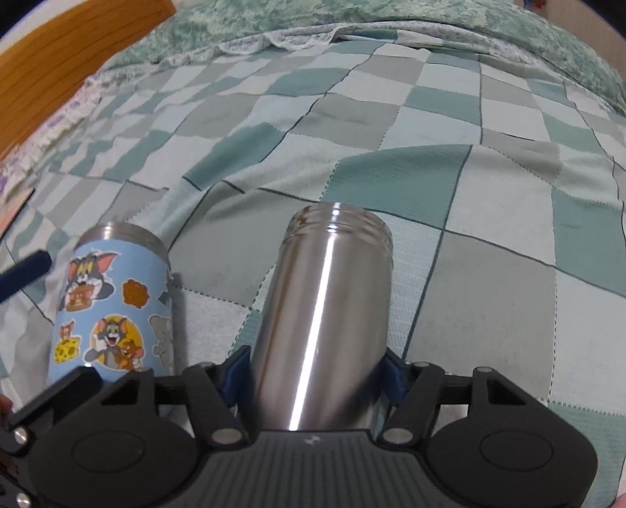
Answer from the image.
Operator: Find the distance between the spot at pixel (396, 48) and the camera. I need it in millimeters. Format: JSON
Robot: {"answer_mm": 408}
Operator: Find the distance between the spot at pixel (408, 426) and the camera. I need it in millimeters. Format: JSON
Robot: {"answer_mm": 60}
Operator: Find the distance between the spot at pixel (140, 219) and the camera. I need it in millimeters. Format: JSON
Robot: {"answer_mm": 246}
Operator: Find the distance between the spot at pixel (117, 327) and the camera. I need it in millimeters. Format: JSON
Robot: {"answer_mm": 119}
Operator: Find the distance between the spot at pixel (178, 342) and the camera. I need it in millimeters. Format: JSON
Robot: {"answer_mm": 178}
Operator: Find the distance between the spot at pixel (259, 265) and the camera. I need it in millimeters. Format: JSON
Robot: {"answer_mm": 199}
